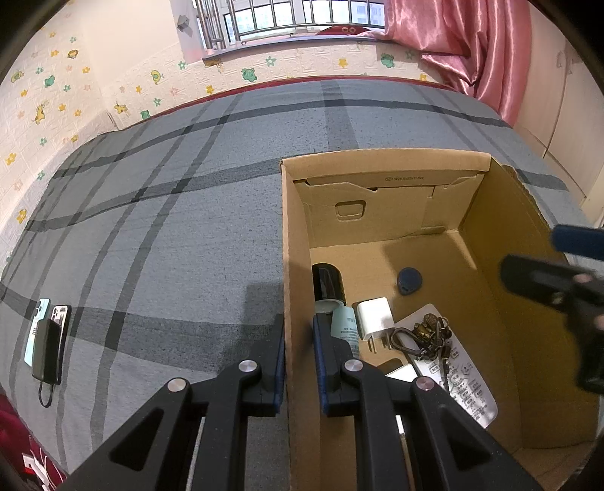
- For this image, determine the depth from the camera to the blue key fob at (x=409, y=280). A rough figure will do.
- Looks like 22 cm.
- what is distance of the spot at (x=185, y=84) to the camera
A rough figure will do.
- It's roughly 89 cm from the lens.
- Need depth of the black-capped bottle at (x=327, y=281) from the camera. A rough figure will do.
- It's roughly 20 cm from the lens.
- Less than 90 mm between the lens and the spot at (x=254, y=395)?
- Yes
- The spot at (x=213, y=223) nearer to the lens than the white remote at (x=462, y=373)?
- No
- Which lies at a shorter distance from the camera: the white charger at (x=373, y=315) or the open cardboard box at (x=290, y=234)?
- The open cardboard box, by the look of it.
